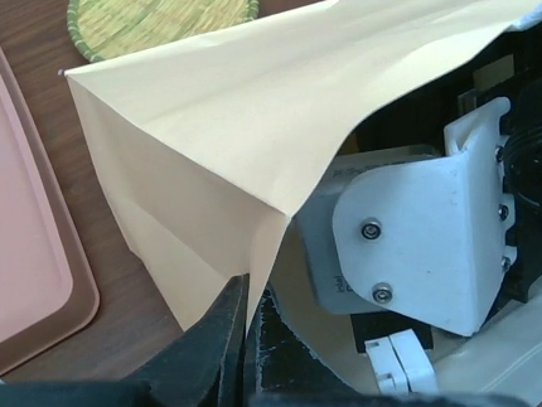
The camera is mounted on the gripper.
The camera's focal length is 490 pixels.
- Not the pixel distance, the real one: how far is the surface at <498, 49> from the surface at <61, 82>?
- 0.402 m
- From the camera, how far is the surface at <125, 270>?
- 0.373 m
- The surface at <61, 82> farther than the surface at <498, 325> by?
- 0.262 m
- The surface at <489, 130> is how far from the camera?
- 0.132 m
